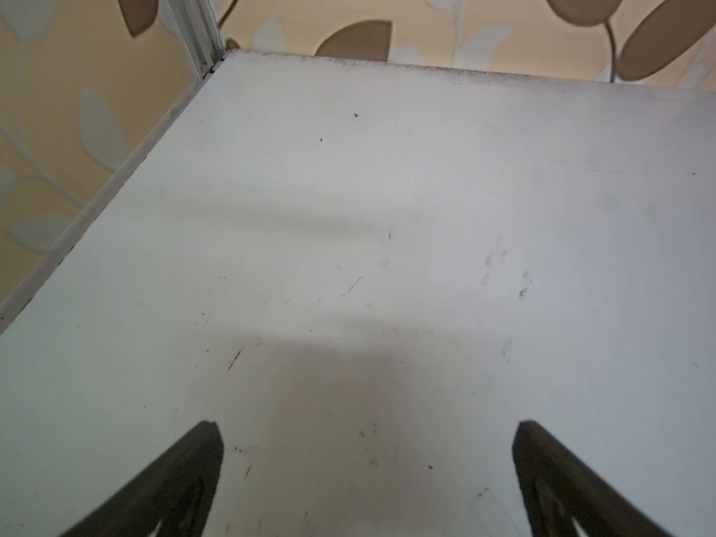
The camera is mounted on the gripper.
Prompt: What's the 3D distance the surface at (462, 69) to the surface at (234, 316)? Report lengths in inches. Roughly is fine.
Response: 14 inches

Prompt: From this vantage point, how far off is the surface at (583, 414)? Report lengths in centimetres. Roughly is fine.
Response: 16 centimetres

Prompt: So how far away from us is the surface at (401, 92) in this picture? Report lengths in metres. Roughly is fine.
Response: 0.32 metres

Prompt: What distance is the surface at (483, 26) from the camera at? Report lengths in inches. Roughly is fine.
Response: 13 inches

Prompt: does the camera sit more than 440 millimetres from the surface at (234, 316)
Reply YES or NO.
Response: NO

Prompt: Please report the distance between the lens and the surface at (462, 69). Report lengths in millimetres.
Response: 338 millimetres

